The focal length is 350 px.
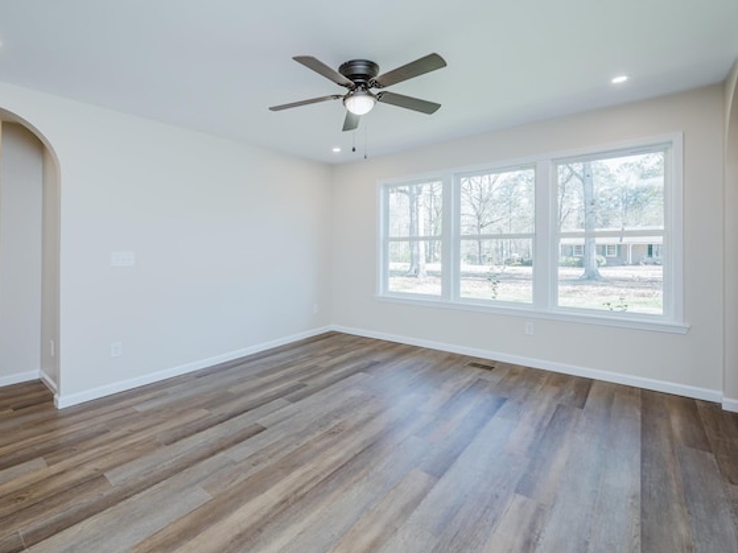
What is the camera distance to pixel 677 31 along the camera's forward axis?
2.34 meters

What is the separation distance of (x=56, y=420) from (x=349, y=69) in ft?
11.5

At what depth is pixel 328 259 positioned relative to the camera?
5.74 metres

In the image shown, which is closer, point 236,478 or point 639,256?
point 236,478

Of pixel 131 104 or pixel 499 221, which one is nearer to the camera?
pixel 131 104

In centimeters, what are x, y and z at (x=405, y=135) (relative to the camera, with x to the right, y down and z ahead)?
(43, -169, 426)

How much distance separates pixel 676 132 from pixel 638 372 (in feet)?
7.29

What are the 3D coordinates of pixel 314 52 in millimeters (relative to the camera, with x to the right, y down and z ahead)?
(-373, -1516, 2380)

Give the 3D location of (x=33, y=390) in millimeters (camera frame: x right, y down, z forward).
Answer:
(-3239, 1094, 3255)

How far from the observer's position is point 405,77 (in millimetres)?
2223

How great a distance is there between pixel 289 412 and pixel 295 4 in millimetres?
2804

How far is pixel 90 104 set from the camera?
306 cm

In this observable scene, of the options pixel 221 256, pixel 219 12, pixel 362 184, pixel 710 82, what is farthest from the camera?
pixel 362 184

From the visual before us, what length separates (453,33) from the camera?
225 centimetres

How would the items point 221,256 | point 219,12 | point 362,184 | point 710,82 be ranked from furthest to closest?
1. point 362,184
2. point 221,256
3. point 710,82
4. point 219,12

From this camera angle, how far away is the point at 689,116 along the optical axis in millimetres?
3234

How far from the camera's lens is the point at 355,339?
17.2 feet

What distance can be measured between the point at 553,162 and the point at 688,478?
2.99 m

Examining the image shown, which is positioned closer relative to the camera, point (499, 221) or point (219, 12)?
point (219, 12)

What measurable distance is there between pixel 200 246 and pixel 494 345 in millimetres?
3644

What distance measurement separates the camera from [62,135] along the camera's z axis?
2.92m

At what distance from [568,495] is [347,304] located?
404 centimetres

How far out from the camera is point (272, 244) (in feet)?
15.7
